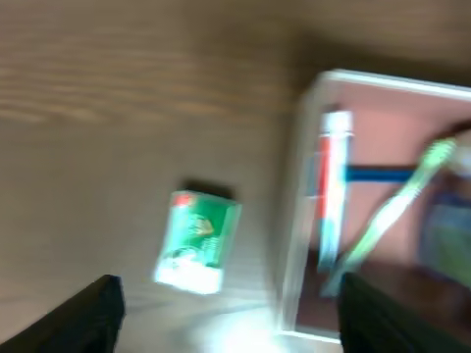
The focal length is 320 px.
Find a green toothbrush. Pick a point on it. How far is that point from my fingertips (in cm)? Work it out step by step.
Where the fingertips would meet: pixel (219, 290), depth ≈ 9.5 cm
Green toothbrush: pixel (437, 156), depth ≈ 30.4 cm
Ahead = object depth - fingertip depth = 30.4 - 9.5 = 20.9 cm
Right of the fingertips ≈ 20.8 cm
Down from the fingertips ≈ -5.4 cm
Straight-line distance = √(ahead² + right² + down²) = √(20.9² + 20.8² + (-5.4)²) = 30.0 cm
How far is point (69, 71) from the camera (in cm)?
31.7
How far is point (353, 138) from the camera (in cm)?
30.8
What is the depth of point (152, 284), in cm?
32.0
